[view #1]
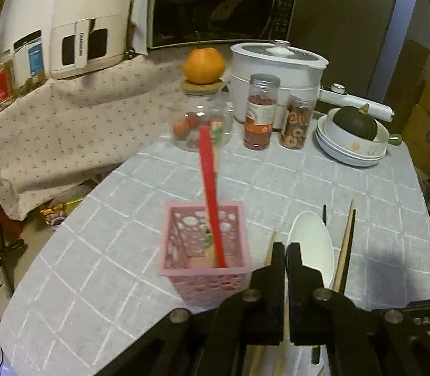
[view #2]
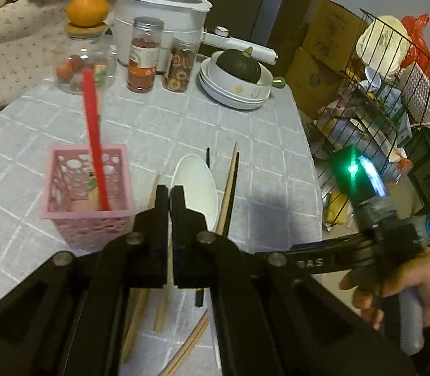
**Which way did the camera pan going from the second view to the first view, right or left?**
left

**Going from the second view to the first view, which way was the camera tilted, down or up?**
up

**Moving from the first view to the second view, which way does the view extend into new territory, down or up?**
down

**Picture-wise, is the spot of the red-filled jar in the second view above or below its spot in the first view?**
above

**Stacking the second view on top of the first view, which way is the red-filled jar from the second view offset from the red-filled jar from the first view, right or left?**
left

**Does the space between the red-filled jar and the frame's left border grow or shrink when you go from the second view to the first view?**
grow

